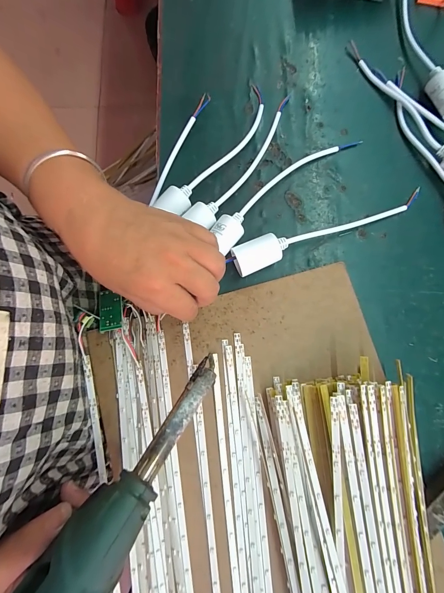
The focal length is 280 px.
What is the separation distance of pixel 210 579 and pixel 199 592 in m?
0.014

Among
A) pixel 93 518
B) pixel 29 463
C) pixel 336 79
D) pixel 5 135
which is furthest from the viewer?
pixel 336 79

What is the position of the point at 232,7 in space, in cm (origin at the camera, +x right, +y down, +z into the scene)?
(1.2, -34.0, 33.1)

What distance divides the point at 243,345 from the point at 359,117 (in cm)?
27.8

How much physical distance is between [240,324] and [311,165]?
18.6 cm

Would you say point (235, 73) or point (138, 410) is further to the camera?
point (235, 73)

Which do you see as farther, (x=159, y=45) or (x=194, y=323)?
(x=159, y=45)

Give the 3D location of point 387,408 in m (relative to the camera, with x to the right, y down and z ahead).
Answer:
(0.128, 0.087, 0.218)

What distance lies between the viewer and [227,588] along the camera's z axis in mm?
235

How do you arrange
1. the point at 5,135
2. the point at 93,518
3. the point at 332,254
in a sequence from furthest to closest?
1. the point at 332,254
2. the point at 5,135
3. the point at 93,518

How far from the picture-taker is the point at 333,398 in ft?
0.732

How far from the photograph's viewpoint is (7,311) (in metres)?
0.167

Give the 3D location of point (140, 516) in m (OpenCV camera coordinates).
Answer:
(-0.048, 0.128, 0.164)

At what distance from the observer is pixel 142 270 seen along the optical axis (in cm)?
19.9

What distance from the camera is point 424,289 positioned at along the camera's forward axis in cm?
28.1

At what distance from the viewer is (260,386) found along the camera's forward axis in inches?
10.37

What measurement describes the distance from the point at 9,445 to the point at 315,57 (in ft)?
1.493

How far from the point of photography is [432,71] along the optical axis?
300 millimetres

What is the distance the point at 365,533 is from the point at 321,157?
34.0 centimetres

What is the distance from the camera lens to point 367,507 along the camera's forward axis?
0.215 meters

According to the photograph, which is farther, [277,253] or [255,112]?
[255,112]

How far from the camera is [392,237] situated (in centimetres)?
28.9

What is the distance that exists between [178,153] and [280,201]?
0.394ft
